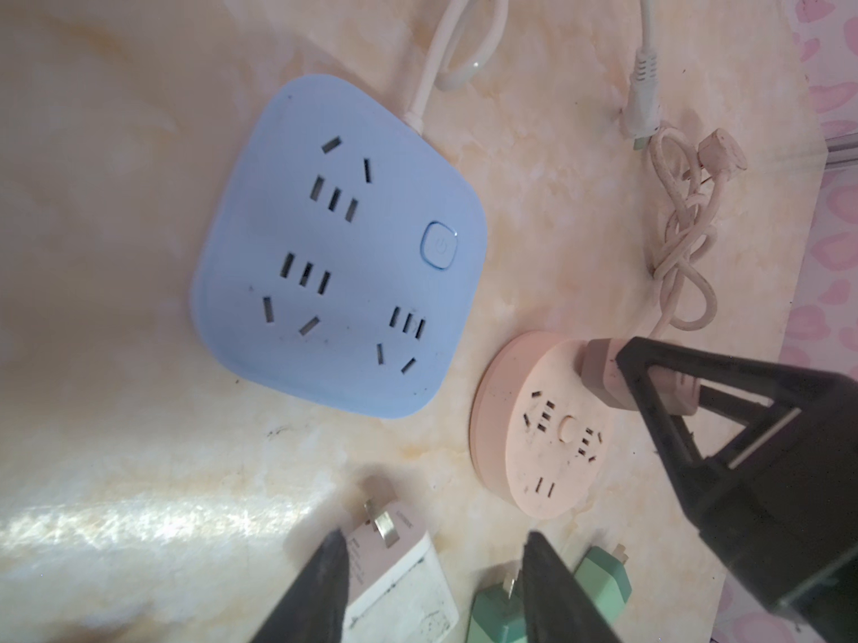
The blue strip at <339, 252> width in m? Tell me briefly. Edge to edge, the blue strip at <339, 252> spans 0.097 m.
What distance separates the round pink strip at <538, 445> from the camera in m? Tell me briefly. From the viewpoint of this photo, the round pink strip at <538, 445> is 0.205 m away.
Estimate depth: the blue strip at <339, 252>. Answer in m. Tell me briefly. The depth of the blue strip at <339, 252> is 0.127 m.
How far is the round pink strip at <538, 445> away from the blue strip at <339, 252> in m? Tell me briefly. The round pink strip at <538, 445> and the blue strip at <339, 252> are 0.143 m apart.
